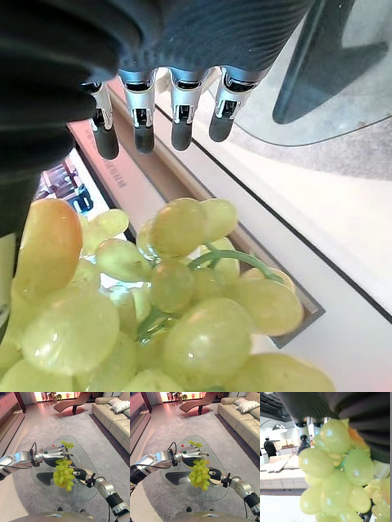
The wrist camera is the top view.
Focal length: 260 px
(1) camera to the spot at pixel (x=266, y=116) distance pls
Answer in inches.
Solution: 27.9 in
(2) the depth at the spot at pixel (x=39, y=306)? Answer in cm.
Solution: 7.4 cm
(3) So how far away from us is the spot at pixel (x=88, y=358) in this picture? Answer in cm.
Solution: 6.5 cm
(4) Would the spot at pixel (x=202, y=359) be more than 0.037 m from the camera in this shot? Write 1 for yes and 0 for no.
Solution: 1
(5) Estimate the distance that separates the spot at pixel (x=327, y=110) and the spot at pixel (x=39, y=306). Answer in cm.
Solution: 61.8 cm
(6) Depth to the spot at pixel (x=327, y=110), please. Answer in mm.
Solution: 567 mm
